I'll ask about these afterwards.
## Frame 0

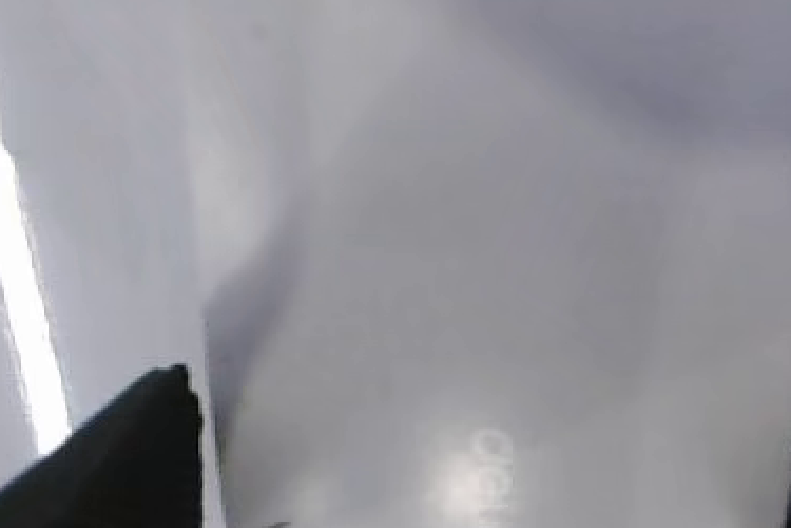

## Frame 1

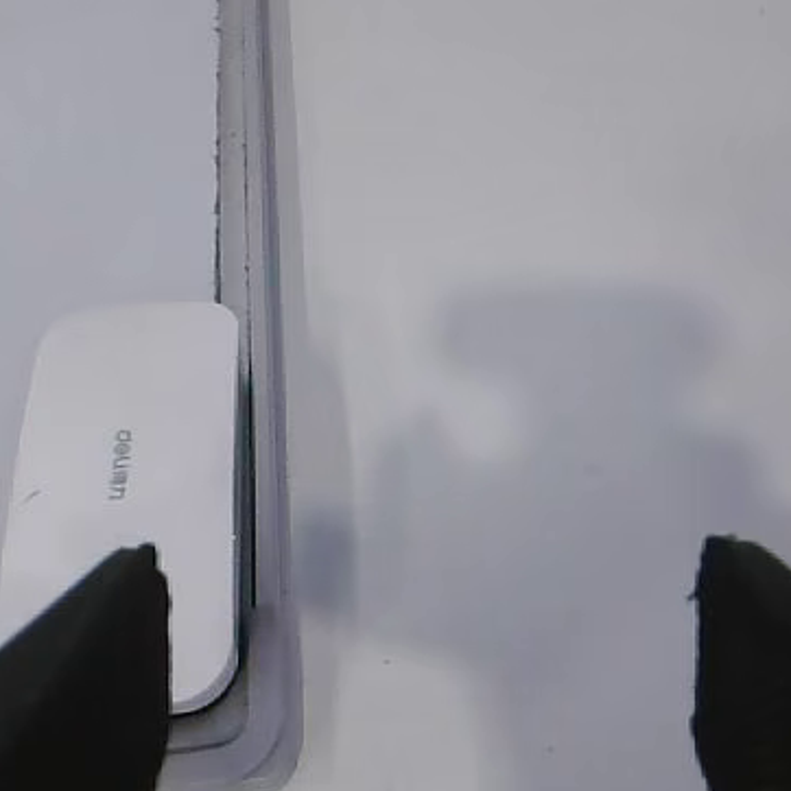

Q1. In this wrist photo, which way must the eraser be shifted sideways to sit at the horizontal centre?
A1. Right

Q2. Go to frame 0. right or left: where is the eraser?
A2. Right

